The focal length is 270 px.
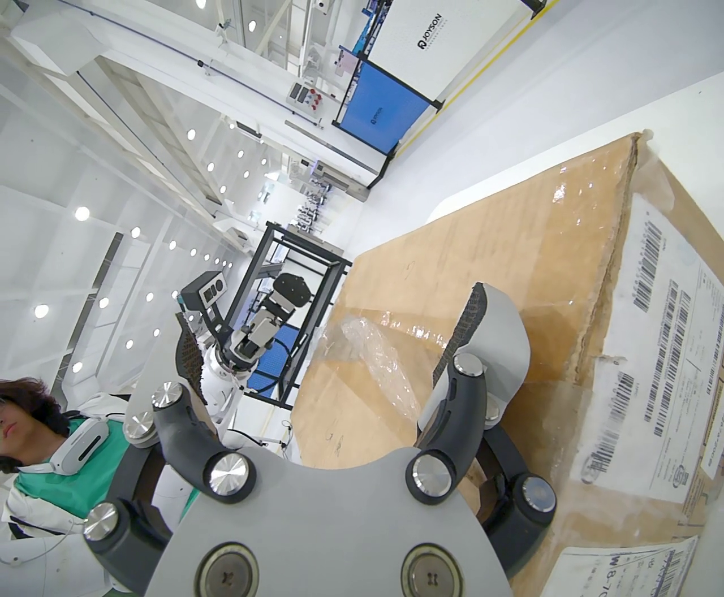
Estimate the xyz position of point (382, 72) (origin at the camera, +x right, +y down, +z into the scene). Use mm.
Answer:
(394, -2521, 3033)

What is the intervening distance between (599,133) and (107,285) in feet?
18.899

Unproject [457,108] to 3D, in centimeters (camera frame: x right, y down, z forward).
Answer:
(110.6, -185.6, 267.3)

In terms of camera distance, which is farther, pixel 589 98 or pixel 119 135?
pixel 119 135

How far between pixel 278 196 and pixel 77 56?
321.6 centimetres

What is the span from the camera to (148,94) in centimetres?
343.1

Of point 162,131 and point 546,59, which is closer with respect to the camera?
point 546,59

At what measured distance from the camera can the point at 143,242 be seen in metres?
4.759

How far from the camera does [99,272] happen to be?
4.148 m

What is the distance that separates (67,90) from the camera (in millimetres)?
2678

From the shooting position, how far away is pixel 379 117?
12.197 feet

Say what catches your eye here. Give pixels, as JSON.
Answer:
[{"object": "tape", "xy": [376, 353]}]

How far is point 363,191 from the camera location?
4646mm

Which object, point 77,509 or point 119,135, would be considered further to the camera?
point 119,135

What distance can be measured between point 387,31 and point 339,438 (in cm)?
366.8

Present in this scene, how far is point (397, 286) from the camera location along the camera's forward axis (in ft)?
0.751

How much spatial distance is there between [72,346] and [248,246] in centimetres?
324.6

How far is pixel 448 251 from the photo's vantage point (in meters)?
0.177
